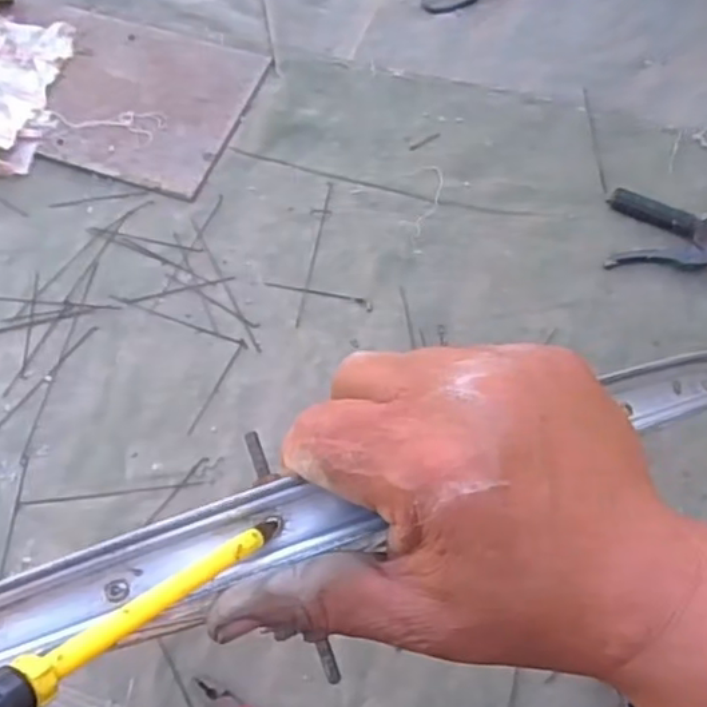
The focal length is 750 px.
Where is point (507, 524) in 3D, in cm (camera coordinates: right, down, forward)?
(4.0, 4.5, 19.0)

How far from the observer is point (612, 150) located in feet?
3.254

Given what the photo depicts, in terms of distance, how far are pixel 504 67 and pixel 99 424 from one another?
0.713 m

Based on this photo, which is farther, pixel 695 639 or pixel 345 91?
pixel 345 91

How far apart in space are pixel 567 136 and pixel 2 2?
837mm

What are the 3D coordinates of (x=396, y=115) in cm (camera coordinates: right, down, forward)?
(6.0, -32.3, 104.1)

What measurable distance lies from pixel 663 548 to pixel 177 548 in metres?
0.145

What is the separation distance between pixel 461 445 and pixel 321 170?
86.7 centimetres

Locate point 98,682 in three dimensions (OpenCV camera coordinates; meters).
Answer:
(-0.260, 0.337, 0.766)

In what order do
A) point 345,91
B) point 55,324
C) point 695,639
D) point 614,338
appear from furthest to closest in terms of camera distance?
point 345,91 > point 55,324 > point 614,338 > point 695,639

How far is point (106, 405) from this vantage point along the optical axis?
893 mm

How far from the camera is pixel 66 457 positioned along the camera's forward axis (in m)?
0.873

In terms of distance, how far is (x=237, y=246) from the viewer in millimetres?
986

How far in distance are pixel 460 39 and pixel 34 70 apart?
603 millimetres

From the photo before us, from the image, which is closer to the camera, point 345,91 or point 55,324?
point 55,324

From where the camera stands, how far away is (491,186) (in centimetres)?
97.4

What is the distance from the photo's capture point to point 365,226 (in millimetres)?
970

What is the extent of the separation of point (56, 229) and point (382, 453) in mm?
922

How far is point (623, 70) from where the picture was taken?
1044 millimetres

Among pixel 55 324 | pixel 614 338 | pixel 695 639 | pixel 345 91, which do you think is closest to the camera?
pixel 695 639

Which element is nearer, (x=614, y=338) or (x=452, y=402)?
(x=452, y=402)

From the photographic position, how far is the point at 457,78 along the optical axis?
1.059m

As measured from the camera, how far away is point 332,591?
0.697 feet
